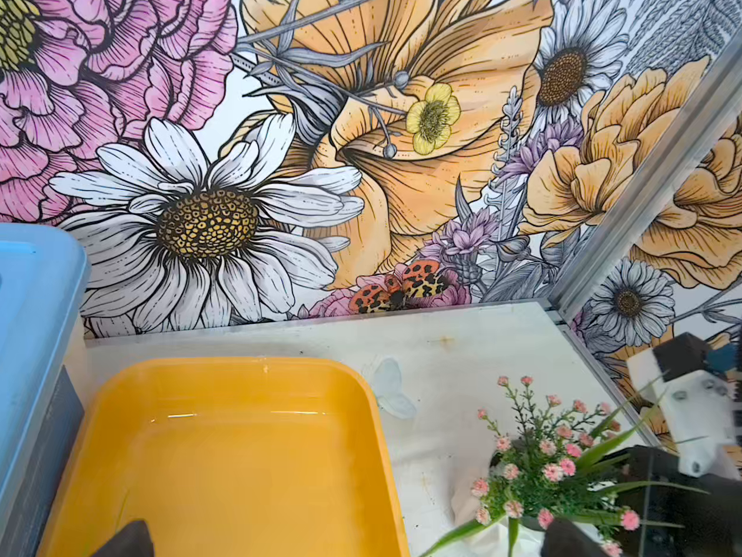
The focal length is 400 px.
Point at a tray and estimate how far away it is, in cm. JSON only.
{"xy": [233, 450], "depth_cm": 39.4}
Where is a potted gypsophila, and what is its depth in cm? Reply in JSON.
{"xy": [551, 476], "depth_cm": 27.5}
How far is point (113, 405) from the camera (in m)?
0.349
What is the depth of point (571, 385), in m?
0.546
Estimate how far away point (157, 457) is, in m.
0.376
